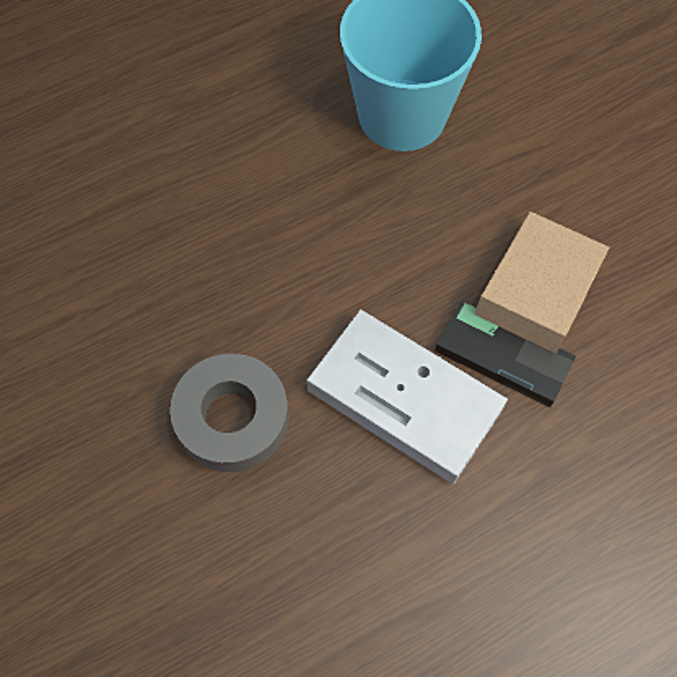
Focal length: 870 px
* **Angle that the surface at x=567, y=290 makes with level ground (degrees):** 8°
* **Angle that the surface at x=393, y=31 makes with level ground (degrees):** 80°
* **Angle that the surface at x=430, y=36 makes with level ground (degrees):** 80°
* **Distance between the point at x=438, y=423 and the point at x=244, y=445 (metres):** 0.11 m
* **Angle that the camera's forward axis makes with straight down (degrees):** 25°
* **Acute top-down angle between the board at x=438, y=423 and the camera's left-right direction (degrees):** 34°
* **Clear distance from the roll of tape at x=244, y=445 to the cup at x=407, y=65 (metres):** 0.18 m
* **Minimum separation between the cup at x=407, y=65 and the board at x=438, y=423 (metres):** 0.13 m
